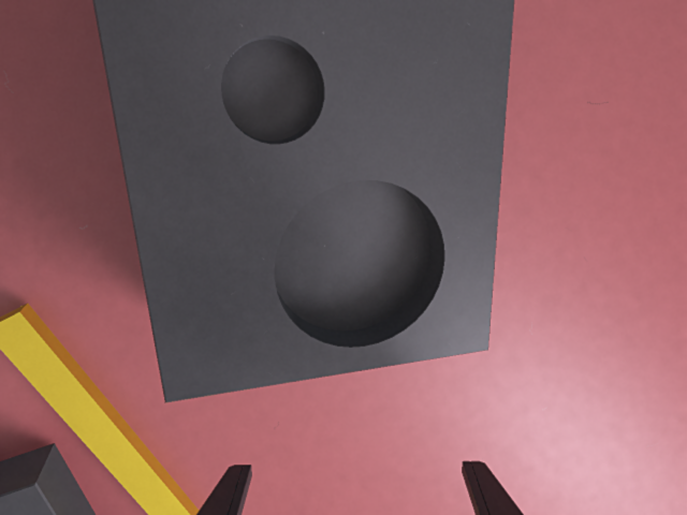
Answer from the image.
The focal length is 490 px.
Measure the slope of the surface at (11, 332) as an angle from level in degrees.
0 degrees
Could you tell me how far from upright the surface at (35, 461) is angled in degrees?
0 degrees
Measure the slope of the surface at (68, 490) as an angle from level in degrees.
90 degrees
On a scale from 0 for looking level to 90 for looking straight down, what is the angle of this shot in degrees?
67 degrees
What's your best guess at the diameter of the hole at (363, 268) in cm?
4.6 cm
